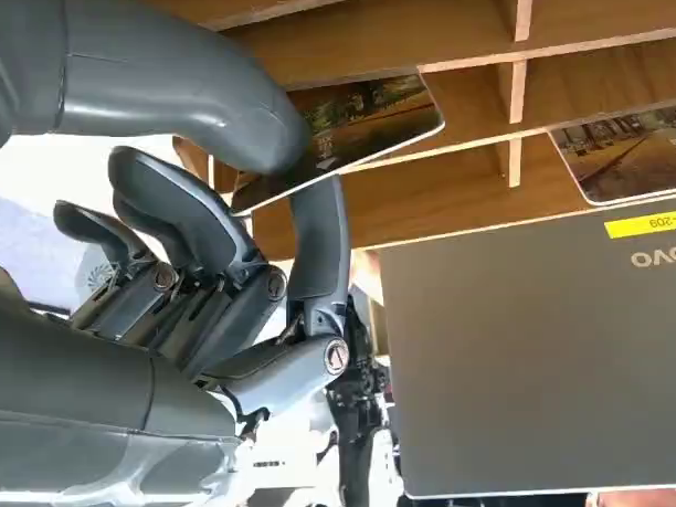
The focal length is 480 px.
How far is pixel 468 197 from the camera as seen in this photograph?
17.4 cm

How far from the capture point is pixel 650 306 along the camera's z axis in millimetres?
277

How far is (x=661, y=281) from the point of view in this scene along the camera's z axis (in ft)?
0.93

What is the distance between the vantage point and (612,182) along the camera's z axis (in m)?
0.13

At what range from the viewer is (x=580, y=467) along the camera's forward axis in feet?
0.80

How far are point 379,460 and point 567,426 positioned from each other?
6.049 ft

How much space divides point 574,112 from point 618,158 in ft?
0.07

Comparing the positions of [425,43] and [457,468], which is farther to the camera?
[457,468]

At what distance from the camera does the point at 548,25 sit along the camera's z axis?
124mm

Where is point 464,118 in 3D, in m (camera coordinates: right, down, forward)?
(0.039, -0.042, 0.152)

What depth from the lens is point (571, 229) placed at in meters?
0.31

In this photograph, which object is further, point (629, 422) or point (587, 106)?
point (629, 422)

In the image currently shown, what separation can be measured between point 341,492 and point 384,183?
1.79 meters

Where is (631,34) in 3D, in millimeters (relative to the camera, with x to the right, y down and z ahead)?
(71, -53, 120)

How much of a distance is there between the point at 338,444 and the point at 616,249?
1.69m

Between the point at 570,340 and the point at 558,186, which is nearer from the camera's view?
the point at 558,186

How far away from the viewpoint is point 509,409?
0.872 feet
